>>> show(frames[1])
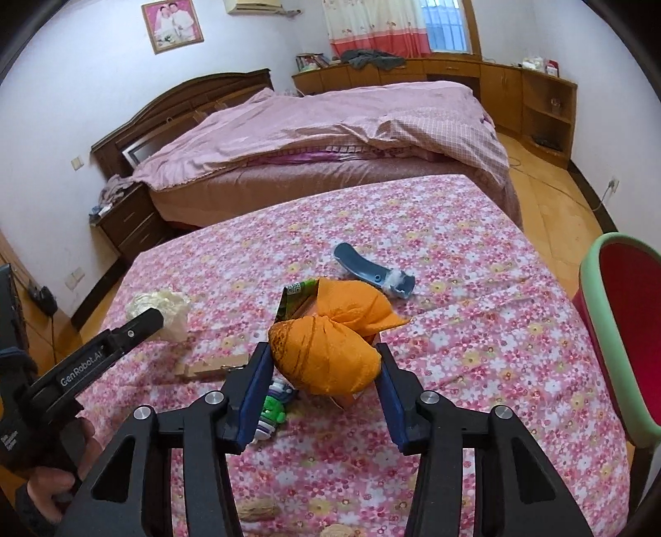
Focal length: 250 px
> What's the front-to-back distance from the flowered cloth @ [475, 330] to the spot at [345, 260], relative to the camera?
Looks like 0.058 m.
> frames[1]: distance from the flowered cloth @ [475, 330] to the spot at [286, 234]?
That's roughly 0.218 m.
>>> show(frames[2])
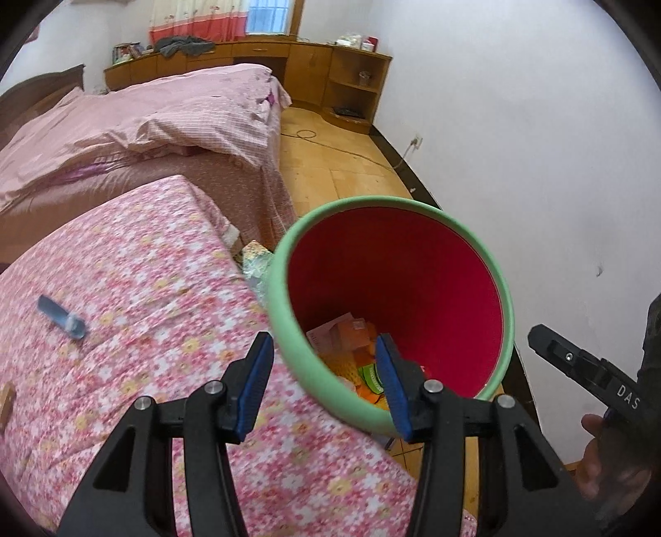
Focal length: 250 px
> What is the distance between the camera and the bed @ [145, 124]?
It's roughly 0.439 m from the lens.
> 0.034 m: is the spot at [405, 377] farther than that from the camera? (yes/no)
Yes.
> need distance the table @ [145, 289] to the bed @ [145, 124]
I'd say 0.566 m.
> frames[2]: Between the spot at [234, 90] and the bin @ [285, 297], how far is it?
Around 0.998 m.
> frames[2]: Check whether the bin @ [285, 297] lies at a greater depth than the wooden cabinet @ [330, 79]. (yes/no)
No.
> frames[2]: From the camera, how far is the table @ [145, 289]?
It's about 0.176 m away.
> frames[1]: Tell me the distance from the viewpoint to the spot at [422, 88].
Somewhere near 1.217 m.
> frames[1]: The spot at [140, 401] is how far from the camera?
Somewhere near 0.175 m.
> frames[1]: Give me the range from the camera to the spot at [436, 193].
Looks like 0.283 m.
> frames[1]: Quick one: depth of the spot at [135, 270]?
Its depth is about 0.344 m.
